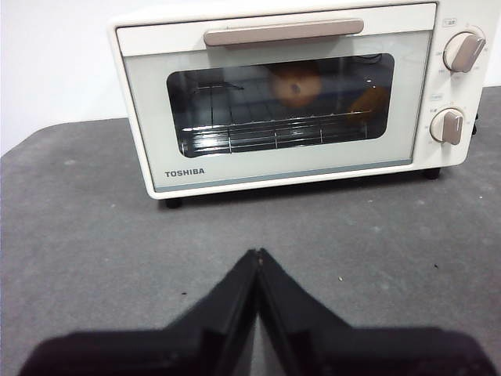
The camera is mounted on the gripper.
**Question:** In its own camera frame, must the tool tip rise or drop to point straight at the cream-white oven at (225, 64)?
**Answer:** Up.

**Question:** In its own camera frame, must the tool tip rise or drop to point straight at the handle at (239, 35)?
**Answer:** Up.

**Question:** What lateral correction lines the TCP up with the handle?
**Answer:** Left 1.5 centimeters.

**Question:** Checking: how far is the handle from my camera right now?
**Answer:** About 29.2 centimeters.

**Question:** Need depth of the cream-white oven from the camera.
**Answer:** About 32.8 centimeters.

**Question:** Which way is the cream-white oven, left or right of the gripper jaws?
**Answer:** Left.

